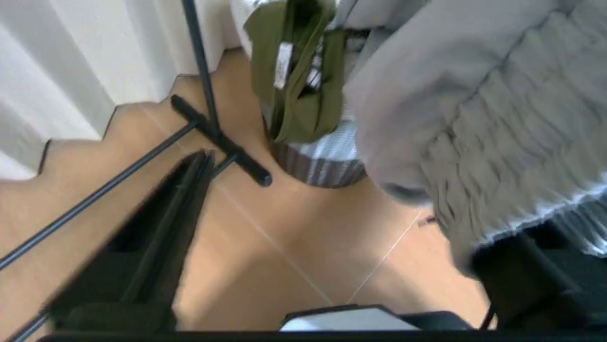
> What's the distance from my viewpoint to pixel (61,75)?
27.4 in.
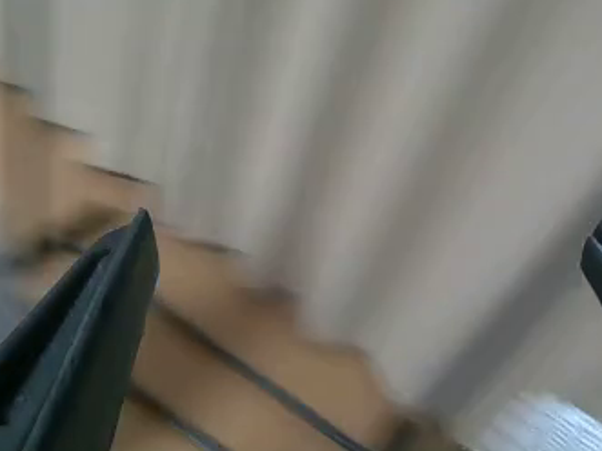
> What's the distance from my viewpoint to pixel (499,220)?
34.5 in.
